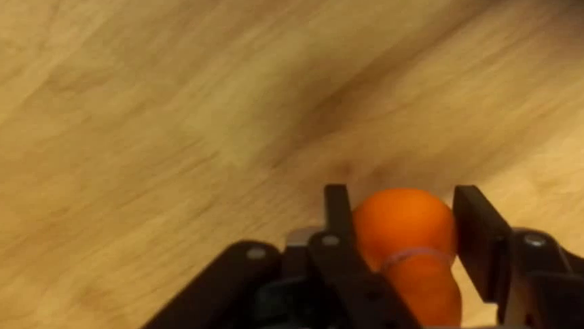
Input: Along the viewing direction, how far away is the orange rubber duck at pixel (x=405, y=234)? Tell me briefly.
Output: 5.9 in.
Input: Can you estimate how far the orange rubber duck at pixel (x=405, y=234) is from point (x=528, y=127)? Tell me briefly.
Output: 3.9 in or so.
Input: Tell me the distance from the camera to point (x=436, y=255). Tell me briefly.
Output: About 5.8 in.
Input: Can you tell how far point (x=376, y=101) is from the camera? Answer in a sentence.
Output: It's about 8.0 in away.
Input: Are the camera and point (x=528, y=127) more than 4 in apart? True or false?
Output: true
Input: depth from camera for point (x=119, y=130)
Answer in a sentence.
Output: It's about 8.1 in away.
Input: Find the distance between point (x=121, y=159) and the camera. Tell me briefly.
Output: 8.3 in.
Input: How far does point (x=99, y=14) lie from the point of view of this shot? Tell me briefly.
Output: About 7.2 in.
